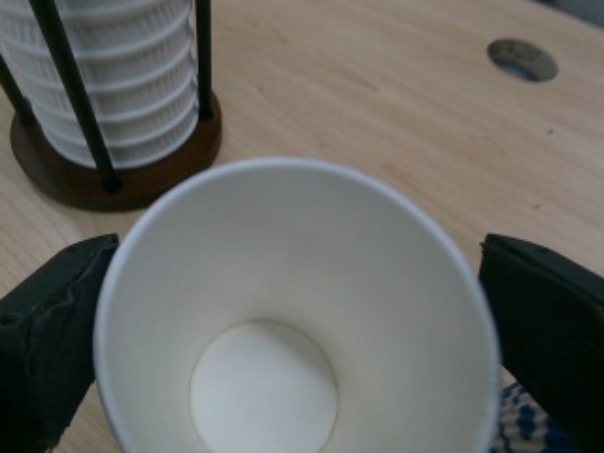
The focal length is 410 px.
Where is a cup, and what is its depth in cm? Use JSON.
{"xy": [293, 338], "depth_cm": 13.1}
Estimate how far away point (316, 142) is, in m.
0.23
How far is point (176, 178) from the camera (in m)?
0.20
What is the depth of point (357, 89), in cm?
25.5
